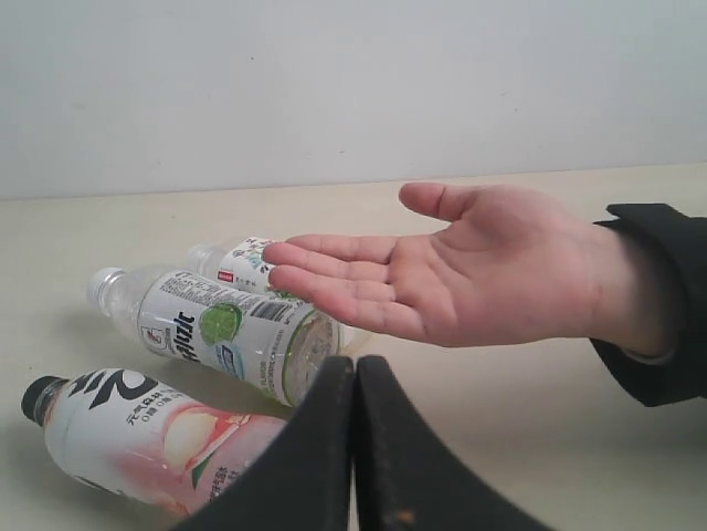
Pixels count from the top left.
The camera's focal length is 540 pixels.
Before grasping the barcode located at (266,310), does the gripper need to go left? yes
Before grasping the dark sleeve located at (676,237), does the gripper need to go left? no
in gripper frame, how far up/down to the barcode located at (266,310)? The gripper should go 3.3in down.
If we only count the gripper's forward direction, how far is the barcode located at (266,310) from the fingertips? The barcode located at (266,310): 8.1in.
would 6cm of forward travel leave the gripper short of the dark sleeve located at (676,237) yes
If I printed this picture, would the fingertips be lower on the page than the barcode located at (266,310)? Yes.
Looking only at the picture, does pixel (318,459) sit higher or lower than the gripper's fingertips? Pixel (318,459) is lower in the picture.
